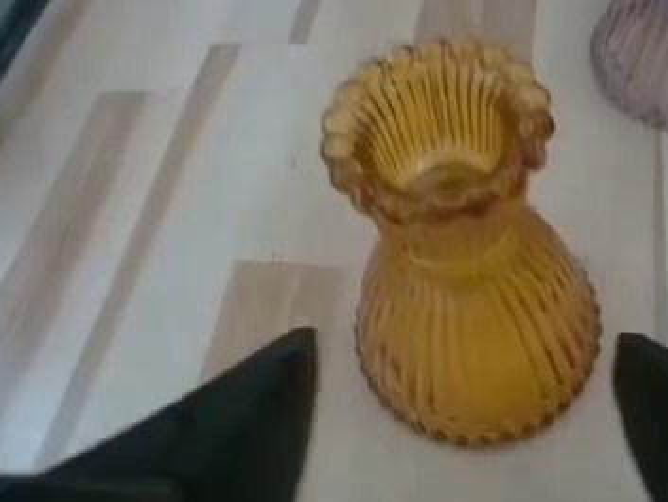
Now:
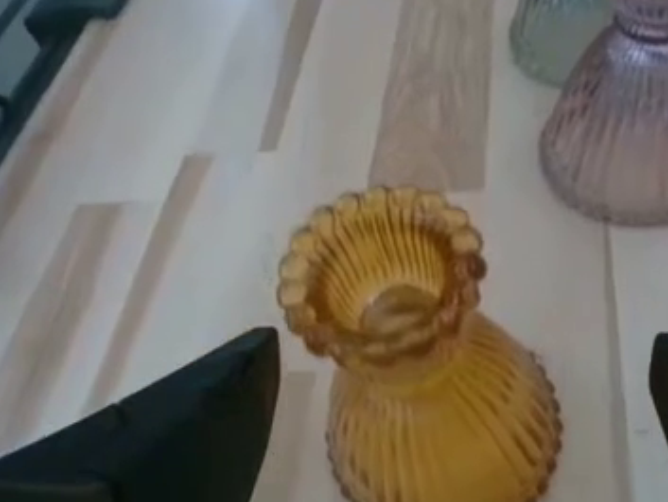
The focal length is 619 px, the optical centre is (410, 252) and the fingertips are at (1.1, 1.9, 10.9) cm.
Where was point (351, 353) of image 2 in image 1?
[401, 207]
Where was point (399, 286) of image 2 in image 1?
[448, 160]
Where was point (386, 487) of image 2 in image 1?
[419, 380]
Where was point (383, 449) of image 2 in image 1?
[418, 338]
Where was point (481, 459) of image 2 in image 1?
[521, 355]
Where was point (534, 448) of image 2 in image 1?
[576, 350]
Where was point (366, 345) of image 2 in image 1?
[418, 201]
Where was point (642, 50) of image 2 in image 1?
out of view
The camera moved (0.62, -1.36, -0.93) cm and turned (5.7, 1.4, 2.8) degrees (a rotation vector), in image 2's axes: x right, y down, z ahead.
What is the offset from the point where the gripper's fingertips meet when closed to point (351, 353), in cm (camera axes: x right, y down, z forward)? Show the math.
Same point in image 1: (401, 207)
Lens distortion: small
With the camera's turn undone = (401, 207) rotated by (-5.7, -1.4, -2.8) degrees = (385, 269)
Parallax in y = 269 - 353 = -84 px
Pixels from centre = 269 - 252 = 17 px
Depth = (focal length * move down - pixels from centre * move ahead) / parallax = (619 * (-1.36) - 17 * (-0.93)) / (-84) = (-841.84 - (-15.81)) / (-84) = -826.03 / (-84) = 9.8 cm
Right of the camera = (x - centre x) * depth / focal length = (351 - 410) * 9.8 / 619 = -0.9 cm
Down from the camera = (y - centre y) * depth / focal length = (353 - 252) * 9.8 / 619 = 1.6 cm
From the fingertips = (right, down, depth) - fingertips = (-0.9, 1.6, 9.8) - (1.1, 1.9, 10.9) = (-2.0, -0.3, -1.1) cm
Between the fingers? yes
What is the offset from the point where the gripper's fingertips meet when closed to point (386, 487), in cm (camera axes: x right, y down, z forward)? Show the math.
Same point in image 1: (419, 380)
Lens distortion: small
With the camera's turn undone = (419, 380) rotated by (-5.7, -1.4, -2.8) degrees = (412, 445)
Parallax in y = 445 - 487 = -42 px
Pixels from centre = 445 - 252 = 193 px
Depth = (focal length * move down - pixels from centre * move ahead) / parallax = (619 * (-1.36) - 193 * (-0.93)) / (-42) = (-841.84 - (-179.49)) / (-42) = -662.35 / (-42) = 15.8 cm
Right of the camera = (x - centre x) * depth / focal length = (386 - 410) * 15.8 / 619 = -0.6 cm
Down from the camera = (y - centre y) * depth / focal length = (487 - 252) * 15.8 / 619 = 6.0 cm
From the fingertips = (right, down, depth) - fingertips = (-0.6, 6.0, 15.8) - (1.1, 1.9, 10.9) = (-1.7, 4.1, 4.9) cm
Between the fingers? no
